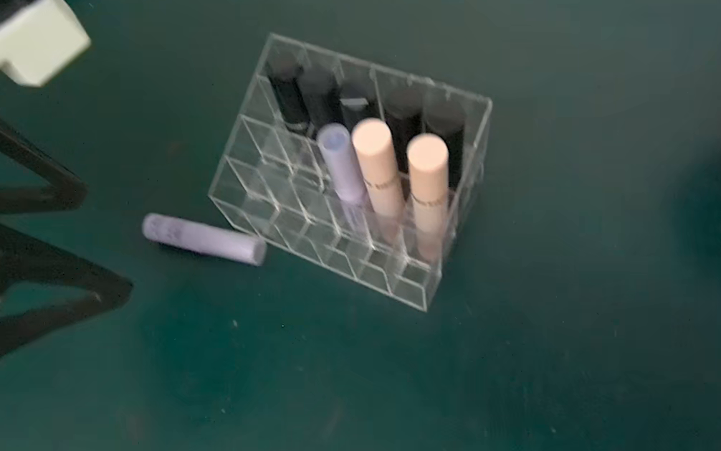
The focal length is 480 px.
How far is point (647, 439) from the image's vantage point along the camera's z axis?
0.24m

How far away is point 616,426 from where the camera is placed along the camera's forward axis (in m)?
0.25

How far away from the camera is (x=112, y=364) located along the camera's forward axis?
305 mm

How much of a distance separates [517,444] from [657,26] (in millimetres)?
321

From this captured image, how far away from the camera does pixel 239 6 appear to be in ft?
1.48

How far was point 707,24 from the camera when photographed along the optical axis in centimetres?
36.8

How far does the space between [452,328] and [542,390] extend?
59 millimetres

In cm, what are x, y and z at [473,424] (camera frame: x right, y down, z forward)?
(6.3, 10.2, 25.9)

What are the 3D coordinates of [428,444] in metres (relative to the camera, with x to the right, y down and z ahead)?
(0.038, 0.111, 0.258)

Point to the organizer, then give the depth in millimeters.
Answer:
[421,285], 295 millimeters

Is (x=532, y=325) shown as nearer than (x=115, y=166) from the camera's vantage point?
Yes

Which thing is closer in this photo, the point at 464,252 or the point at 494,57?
the point at 464,252

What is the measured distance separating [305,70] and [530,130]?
17.1cm

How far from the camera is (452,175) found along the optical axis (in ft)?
0.85

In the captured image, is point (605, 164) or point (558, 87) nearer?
point (605, 164)

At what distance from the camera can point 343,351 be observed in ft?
0.95

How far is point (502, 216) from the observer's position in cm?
31.5
